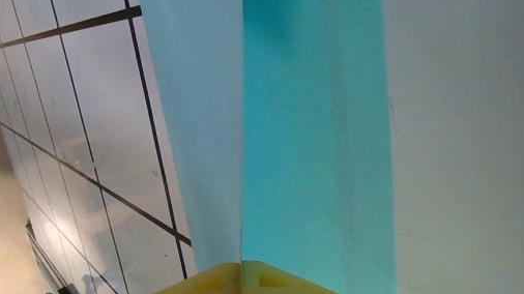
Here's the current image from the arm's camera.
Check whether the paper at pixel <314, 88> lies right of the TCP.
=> Yes
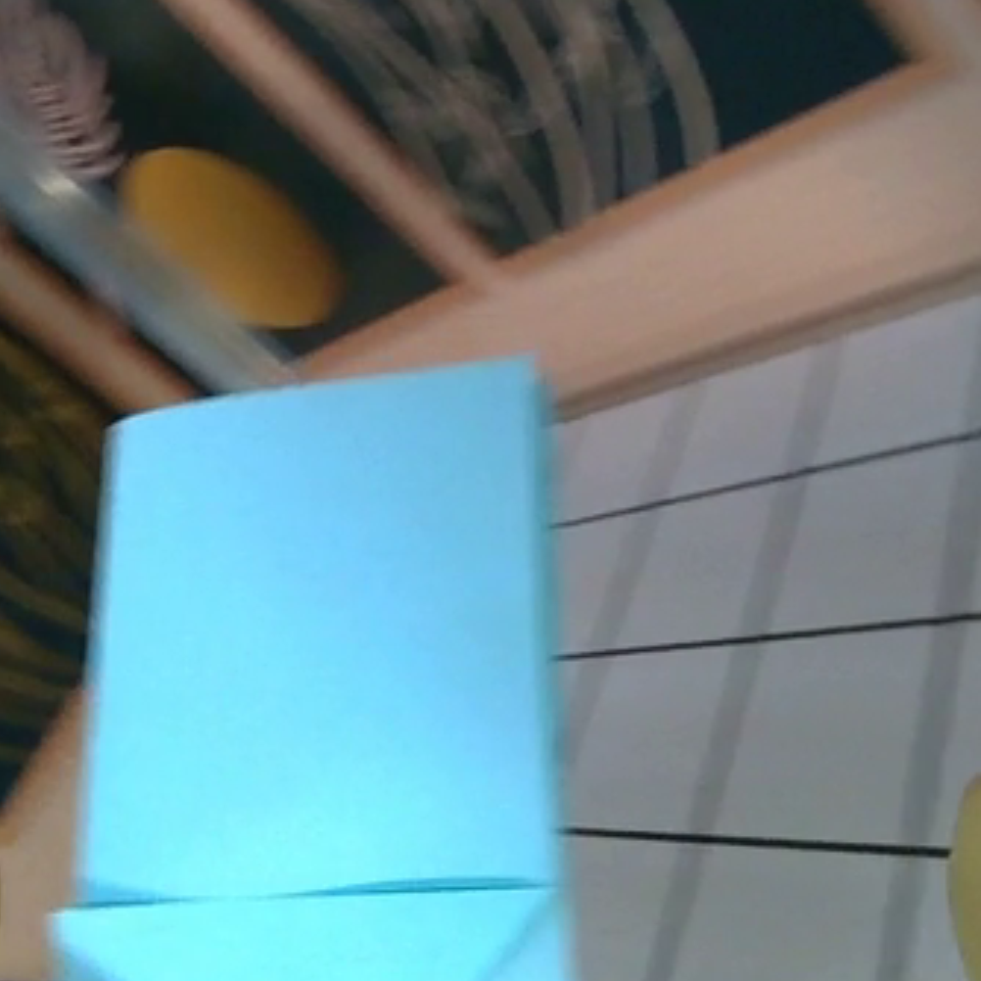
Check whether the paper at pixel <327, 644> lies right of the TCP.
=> No
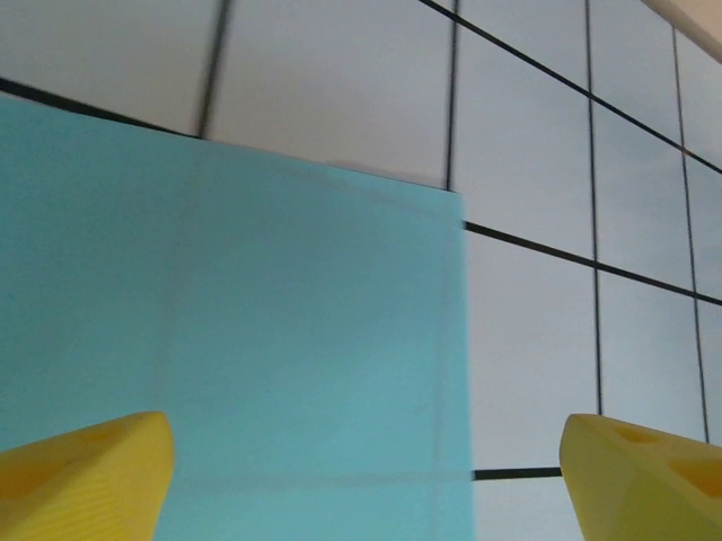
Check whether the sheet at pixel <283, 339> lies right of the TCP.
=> No
